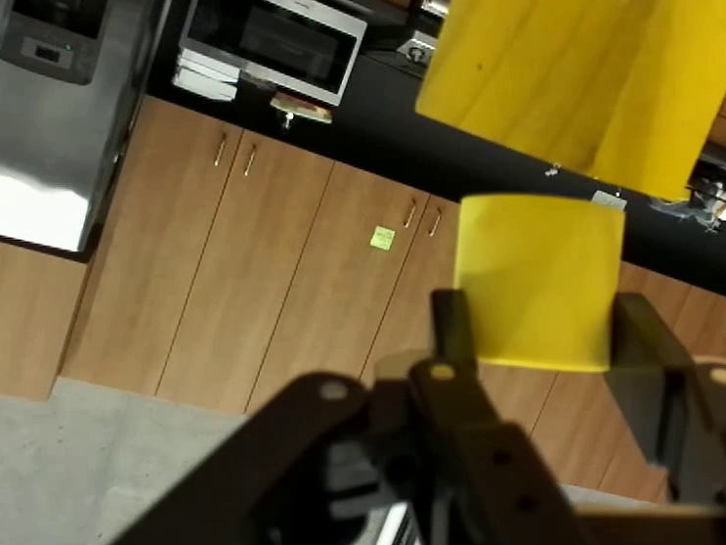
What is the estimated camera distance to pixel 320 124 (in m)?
2.73

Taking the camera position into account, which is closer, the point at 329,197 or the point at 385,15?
the point at 385,15

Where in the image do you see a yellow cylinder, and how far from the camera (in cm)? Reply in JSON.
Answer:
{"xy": [539, 270], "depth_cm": 15.2}

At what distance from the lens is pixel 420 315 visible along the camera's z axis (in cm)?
292.4

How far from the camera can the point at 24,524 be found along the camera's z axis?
3.21 meters

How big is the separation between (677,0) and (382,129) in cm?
270.7

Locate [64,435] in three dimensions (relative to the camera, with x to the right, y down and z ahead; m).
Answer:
(-1.259, 0.690, 3.153)

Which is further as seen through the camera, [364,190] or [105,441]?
[105,441]

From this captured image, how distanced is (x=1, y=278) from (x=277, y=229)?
91.7cm

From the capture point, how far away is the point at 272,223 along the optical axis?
267.9cm

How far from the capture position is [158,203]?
2562mm

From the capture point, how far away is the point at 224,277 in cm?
268.9

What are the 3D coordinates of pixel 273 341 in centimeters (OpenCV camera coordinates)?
(-34.4, 26.7, 280.6)

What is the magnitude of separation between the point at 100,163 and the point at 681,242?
2177mm

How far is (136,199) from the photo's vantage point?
8.332 ft

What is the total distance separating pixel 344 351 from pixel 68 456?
51.19 inches

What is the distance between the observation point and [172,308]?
2.68 meters
